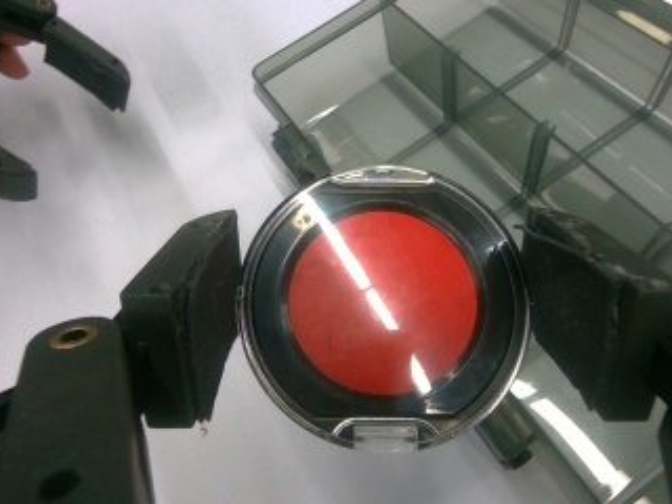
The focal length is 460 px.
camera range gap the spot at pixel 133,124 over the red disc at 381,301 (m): 0.166
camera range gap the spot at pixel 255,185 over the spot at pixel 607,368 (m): 0.144
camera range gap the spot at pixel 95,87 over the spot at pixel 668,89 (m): 0.043
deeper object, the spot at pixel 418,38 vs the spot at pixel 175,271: spot at pixel 418,38
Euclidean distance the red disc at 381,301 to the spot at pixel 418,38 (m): 0.136
